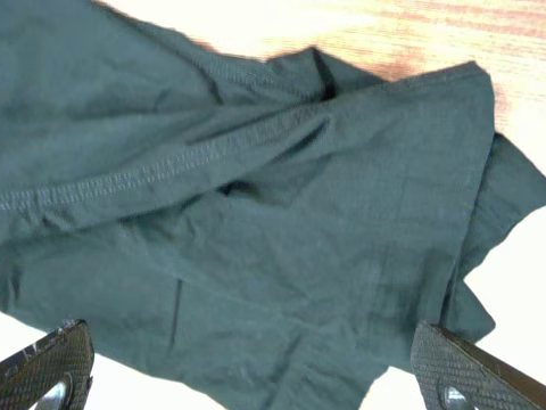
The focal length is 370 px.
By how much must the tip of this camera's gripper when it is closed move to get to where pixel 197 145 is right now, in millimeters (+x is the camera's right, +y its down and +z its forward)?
(-39, -68, 111)

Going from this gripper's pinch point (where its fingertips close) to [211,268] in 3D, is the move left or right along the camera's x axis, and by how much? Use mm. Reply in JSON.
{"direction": "left", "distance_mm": 39}

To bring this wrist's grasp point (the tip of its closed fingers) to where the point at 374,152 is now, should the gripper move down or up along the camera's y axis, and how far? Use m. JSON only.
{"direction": "up", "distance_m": 0.065}

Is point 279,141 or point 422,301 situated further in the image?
point 422,301

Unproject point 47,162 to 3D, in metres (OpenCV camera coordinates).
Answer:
(-0.137, -0.026, 0.217)

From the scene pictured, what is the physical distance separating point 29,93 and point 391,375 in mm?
336

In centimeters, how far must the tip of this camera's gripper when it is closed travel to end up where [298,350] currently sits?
20.8

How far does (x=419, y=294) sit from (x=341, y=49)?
0.174 meters

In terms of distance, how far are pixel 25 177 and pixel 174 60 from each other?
116mm

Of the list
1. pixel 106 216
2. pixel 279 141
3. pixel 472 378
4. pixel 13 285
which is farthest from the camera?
pixel 13 285

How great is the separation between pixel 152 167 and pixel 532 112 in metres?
0.252

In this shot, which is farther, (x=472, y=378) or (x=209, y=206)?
(x=209, y=206)

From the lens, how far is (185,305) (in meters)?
0.284

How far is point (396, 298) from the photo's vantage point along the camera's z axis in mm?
254

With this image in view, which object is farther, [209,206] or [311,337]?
[311,337]

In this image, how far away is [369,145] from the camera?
214 mm

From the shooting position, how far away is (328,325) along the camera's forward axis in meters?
0.273

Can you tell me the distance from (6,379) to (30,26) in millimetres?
261

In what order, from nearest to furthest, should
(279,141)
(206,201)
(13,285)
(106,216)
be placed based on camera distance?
(279,141) < (106,216) < (206,201) < (13,285)

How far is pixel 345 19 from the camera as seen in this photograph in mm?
251

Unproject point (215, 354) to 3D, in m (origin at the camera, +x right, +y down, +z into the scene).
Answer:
(-0.045, 0.118, 0.289)

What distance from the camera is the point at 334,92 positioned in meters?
0.241

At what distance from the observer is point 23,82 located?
246 millimetres

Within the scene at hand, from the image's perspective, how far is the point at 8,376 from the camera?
6.2 cm

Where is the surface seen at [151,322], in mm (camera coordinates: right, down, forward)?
(-94, 92, 284)

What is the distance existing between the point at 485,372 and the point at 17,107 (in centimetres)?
30.0

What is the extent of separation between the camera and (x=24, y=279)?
0.901ft
